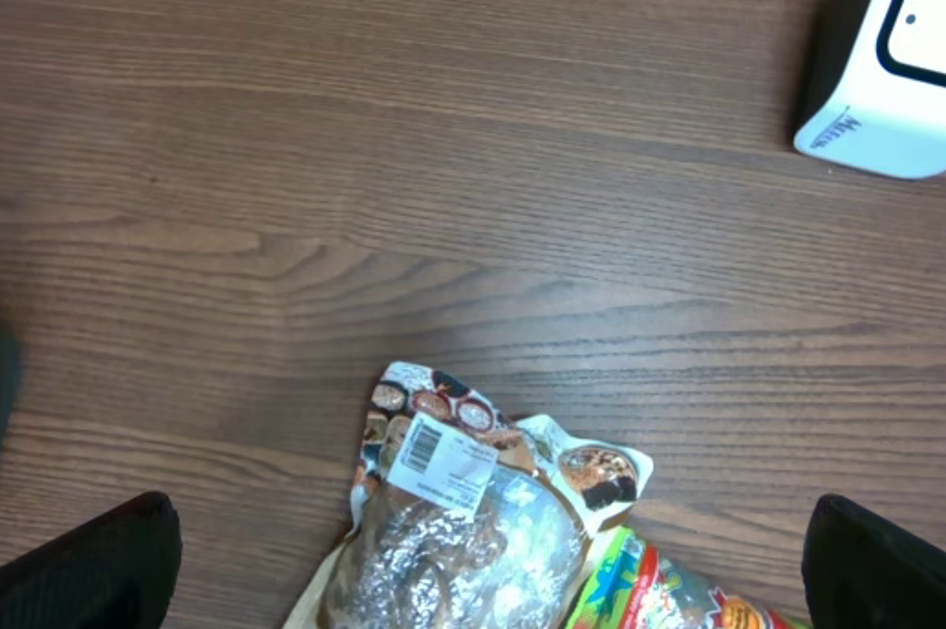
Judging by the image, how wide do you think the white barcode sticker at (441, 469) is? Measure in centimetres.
4.8 centimetres
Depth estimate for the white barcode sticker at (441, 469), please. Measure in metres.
0.305 metres
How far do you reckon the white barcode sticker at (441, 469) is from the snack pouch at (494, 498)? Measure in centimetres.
3.1 centimetres
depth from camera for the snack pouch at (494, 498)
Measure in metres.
0.303 metres
